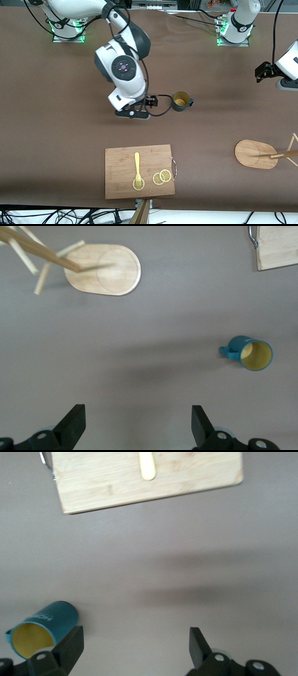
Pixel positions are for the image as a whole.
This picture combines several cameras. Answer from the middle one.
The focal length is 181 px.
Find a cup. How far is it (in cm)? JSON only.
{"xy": [251, 353], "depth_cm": 51.9}
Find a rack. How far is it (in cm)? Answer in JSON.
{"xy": [105, 269], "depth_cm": 50.6}
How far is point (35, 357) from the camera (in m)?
0.57
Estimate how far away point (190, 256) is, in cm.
49.9
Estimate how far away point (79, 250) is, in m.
0.50
